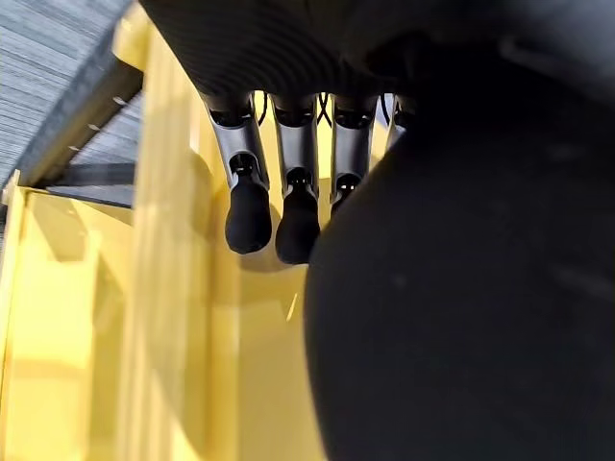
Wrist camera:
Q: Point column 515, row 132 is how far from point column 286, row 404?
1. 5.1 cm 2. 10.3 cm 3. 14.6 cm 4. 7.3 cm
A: 3.
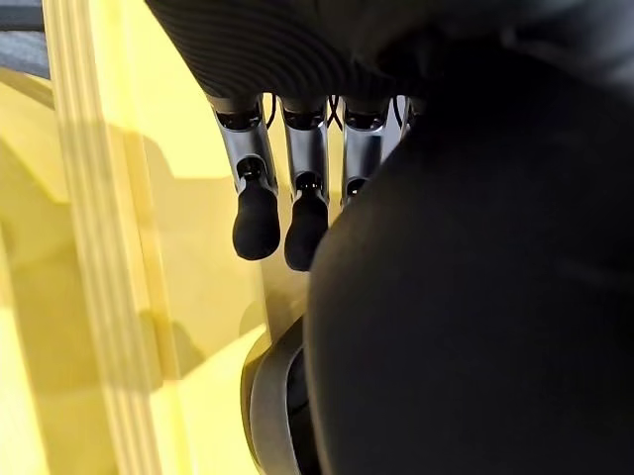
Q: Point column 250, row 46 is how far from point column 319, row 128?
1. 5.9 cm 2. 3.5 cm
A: 1.
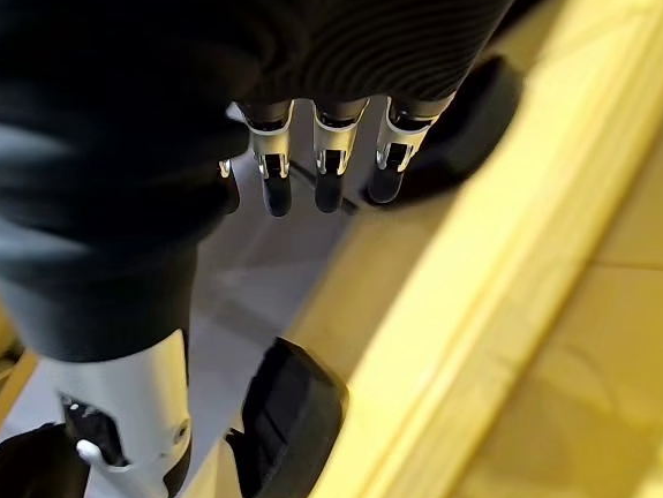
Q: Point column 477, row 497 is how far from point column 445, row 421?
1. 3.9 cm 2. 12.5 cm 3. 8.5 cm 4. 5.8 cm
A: 4.
